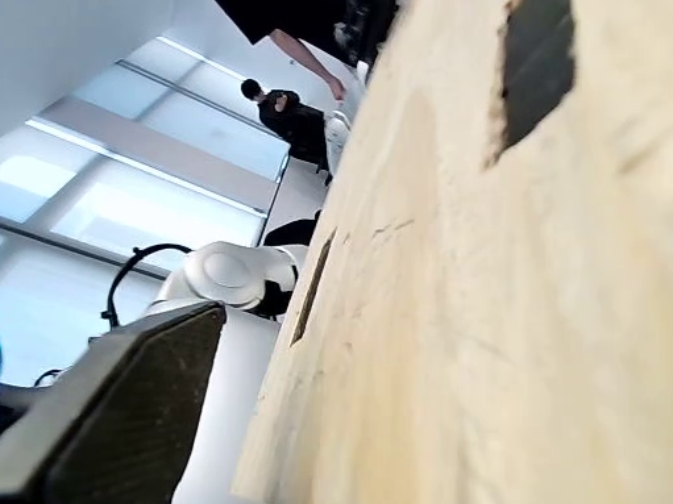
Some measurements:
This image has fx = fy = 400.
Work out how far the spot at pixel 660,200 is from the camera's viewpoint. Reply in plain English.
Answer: It's roughly 0.051 m from the lens.
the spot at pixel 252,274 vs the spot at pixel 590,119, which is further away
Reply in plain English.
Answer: It's the spot at pixel 252,274.
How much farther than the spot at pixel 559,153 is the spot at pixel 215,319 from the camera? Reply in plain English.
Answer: Approximately 0.020 m.
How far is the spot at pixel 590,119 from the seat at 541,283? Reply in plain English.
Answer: They're about 0.030 m apart.
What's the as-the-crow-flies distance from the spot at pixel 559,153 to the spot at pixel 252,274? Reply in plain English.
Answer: approx 0.316 m
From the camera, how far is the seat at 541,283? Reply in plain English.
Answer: The depth is 0.063 m.
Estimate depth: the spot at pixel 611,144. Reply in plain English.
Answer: It's about 0.062 m away.
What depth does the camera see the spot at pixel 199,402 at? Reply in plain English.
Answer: Maybe 0.084 m.
